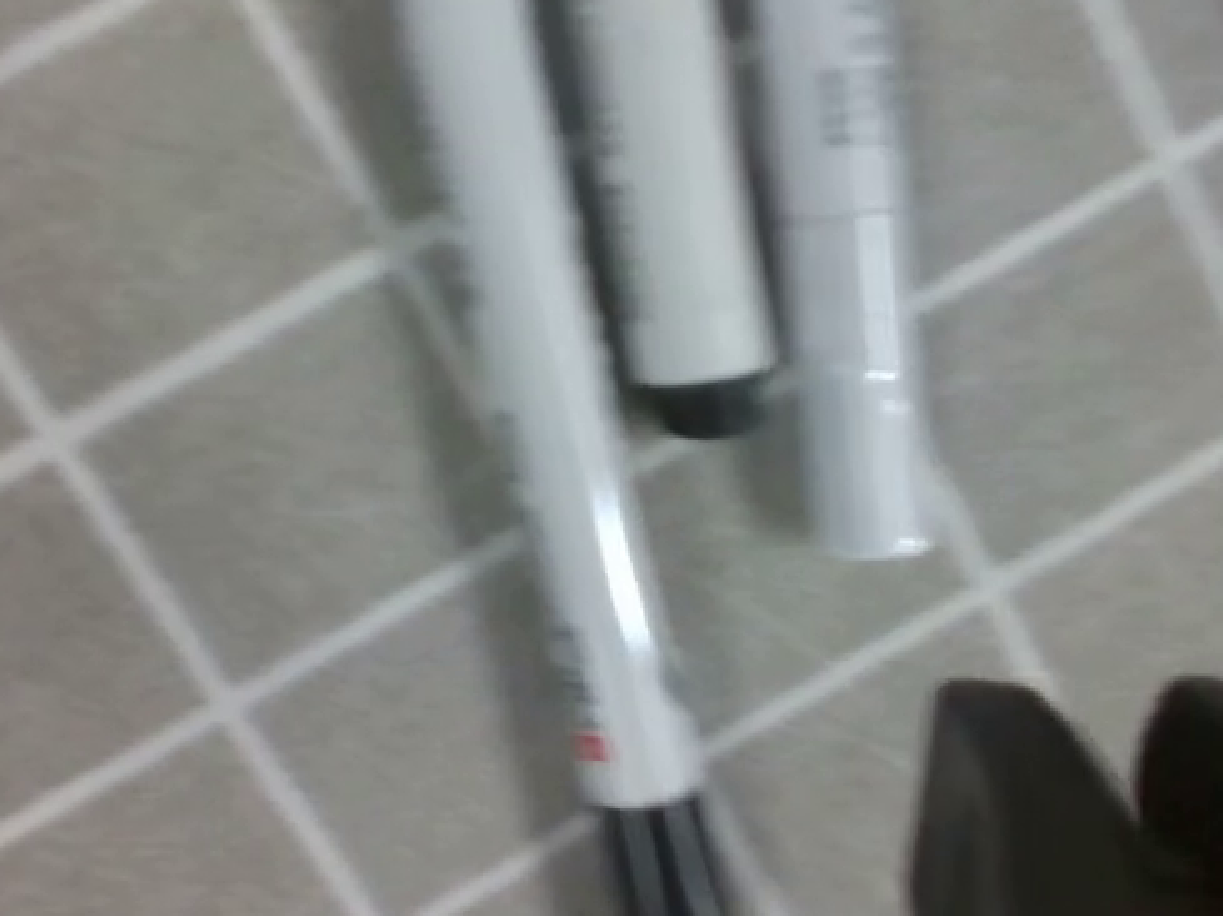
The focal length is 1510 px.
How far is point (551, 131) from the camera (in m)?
0.17
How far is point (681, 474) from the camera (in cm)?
19.2
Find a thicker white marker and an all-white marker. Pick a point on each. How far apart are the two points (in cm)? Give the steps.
Thicker white marker: at (651, 136), depth: about 17.0 cm
All-white marker: at (831, 211), depth: about 17.6 cm
Gap in the image plane: about 2.3 cm
Depth gap = 17.6 - 17.0 = 0.6 cm
Distance = sqrt(gap in the image plane^2 + depth gap^2) = sqrt(2.3^2 + 0.6^2) = 2.4 cm
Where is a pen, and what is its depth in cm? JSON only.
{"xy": [543, 436], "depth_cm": 17.7}
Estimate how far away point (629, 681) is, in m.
0.18
